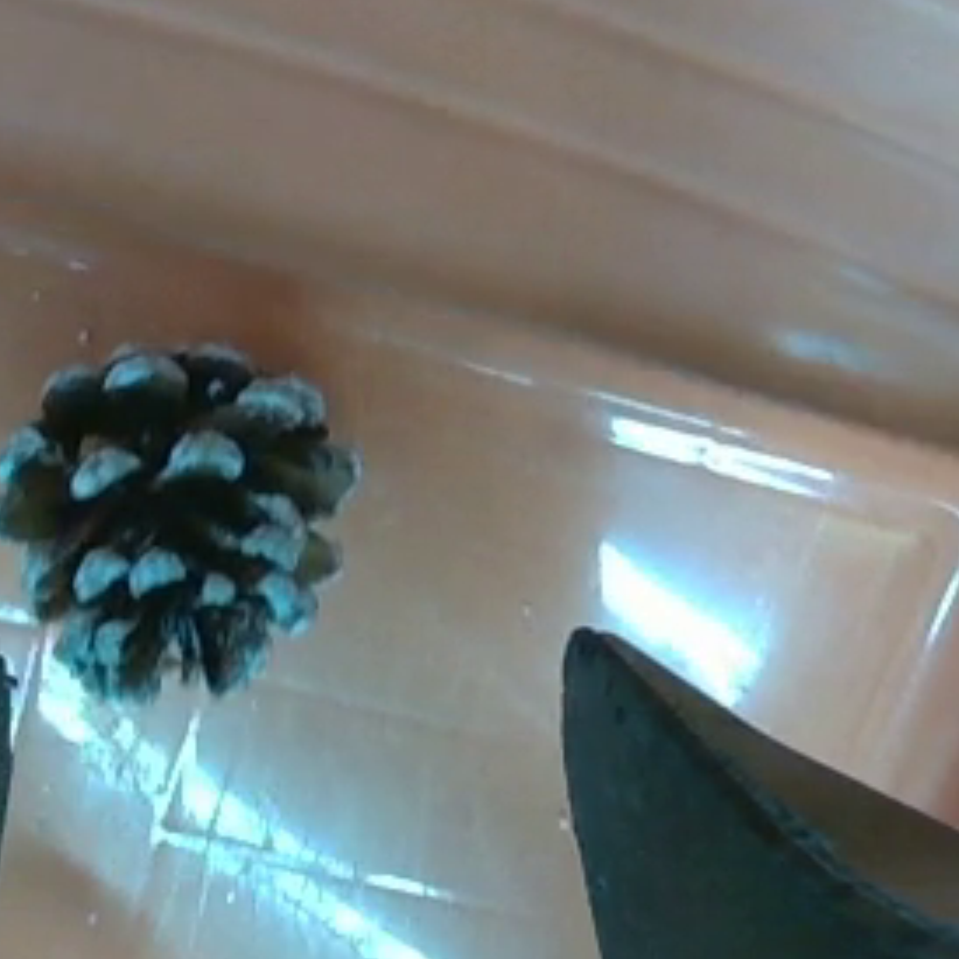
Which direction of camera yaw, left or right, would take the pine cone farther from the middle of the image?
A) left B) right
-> B) right
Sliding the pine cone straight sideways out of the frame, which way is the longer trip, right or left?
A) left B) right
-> B) right
